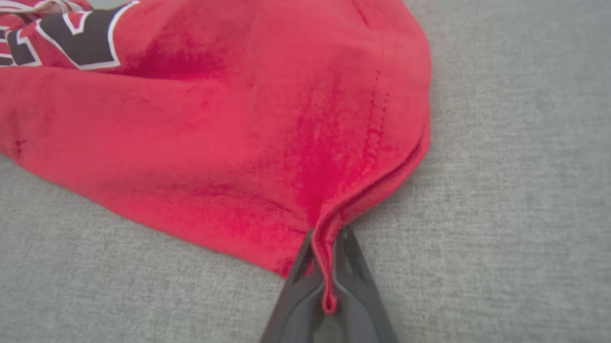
sensor-to-red hem at (376,170) distance (m)	0.097
more distant of the spot at (195,46) / the spot at (324,192)	spot at (195,46)
Euclidean distance the red hem at (376,170) to the spot at (201,342) (m)	0.074
